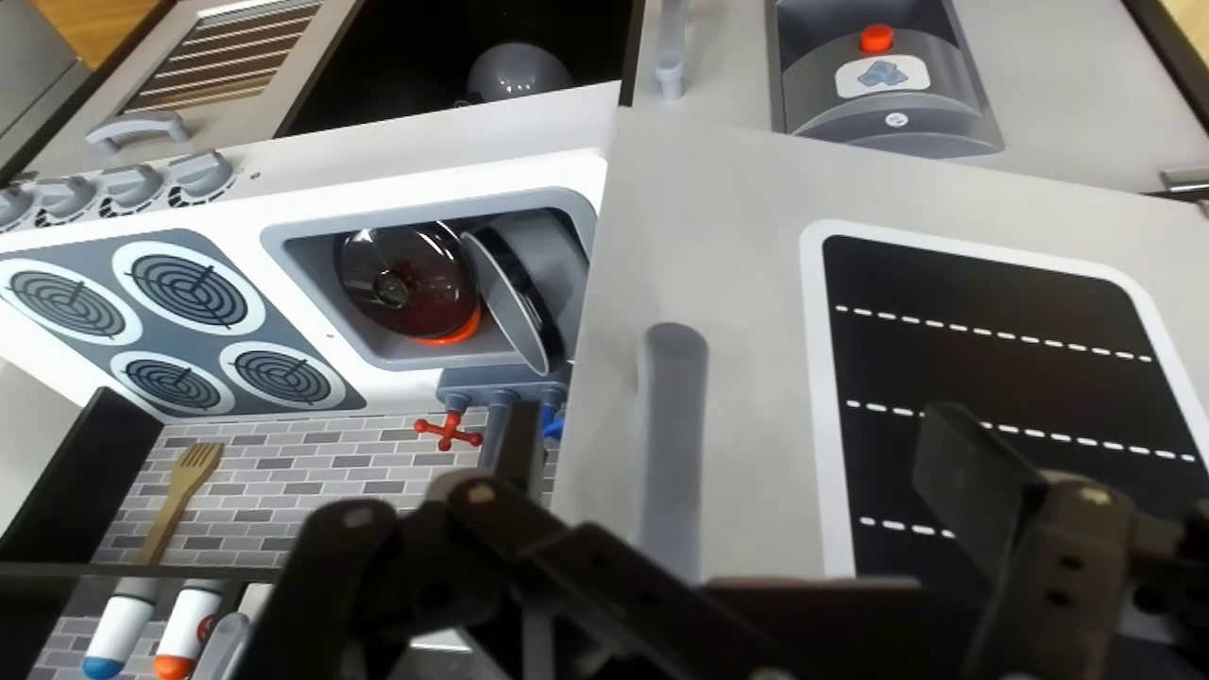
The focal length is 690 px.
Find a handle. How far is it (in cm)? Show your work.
Position in the image: (672, 445)
Opposite edges: (640, 451), (702, 453)
Size in pixels = sqrt((702 - 640)**2 + (453 - 451)**2) = 62 px
Actual size ~ 1.5 cm
Depth = focal length * actual size / size in pixels = 690 * 1.5 / 62 = 16.7 cm
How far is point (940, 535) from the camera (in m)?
0.195
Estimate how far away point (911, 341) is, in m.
0.237
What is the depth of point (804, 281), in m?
0.247
